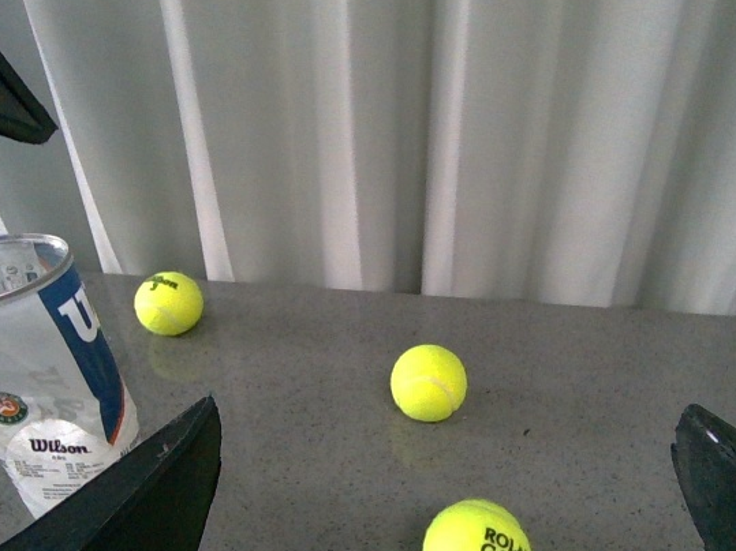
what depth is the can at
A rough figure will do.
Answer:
0.29 m
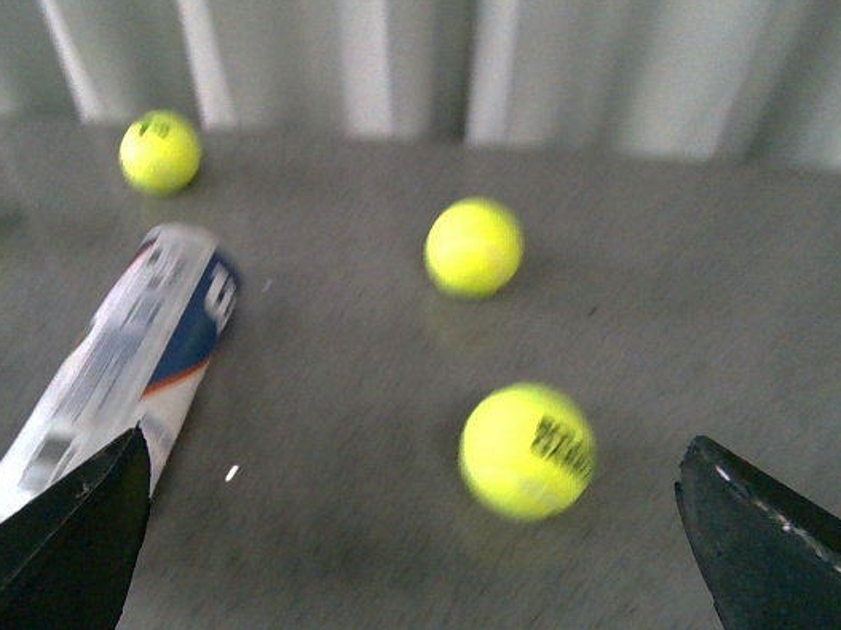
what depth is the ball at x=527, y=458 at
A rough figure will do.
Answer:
0.31 m
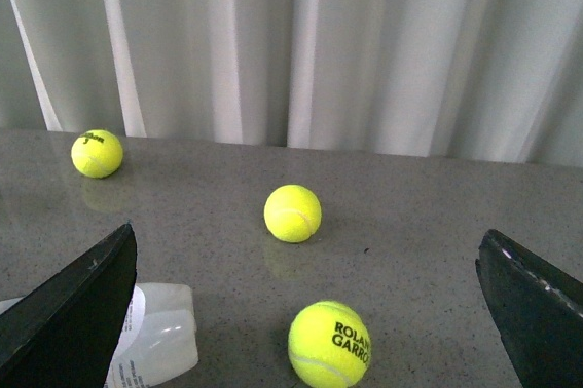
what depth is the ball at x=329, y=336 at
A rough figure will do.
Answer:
0.32 m
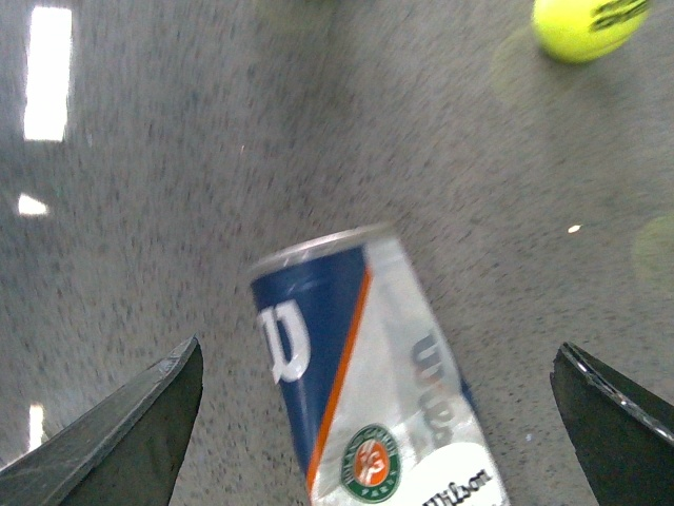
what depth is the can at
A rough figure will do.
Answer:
0.17 m
